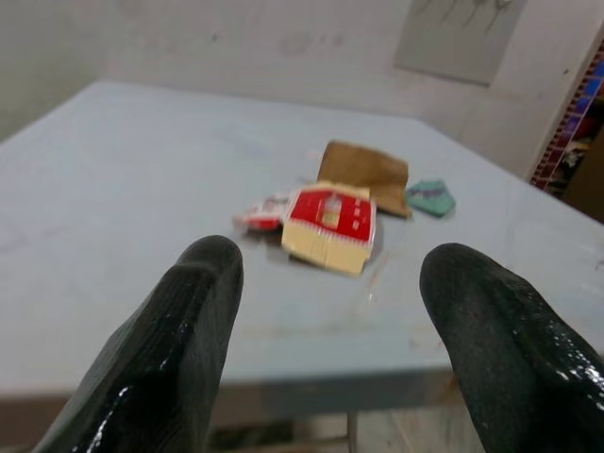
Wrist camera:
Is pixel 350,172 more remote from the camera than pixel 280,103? No.
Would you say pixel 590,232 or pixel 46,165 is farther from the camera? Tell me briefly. Measured from the camera, the farther of pixel 590,232 and pixel 46,165 is pixel 590,232.
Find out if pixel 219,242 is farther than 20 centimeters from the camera No.
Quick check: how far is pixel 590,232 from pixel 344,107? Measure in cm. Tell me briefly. From pixel 590,232 to pixel 344,107 it is 62 centimeters.
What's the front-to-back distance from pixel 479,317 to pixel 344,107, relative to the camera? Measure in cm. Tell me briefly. The depth gap between pixel 479,317 and the farther pixel 344,107 is 90 centimeters.
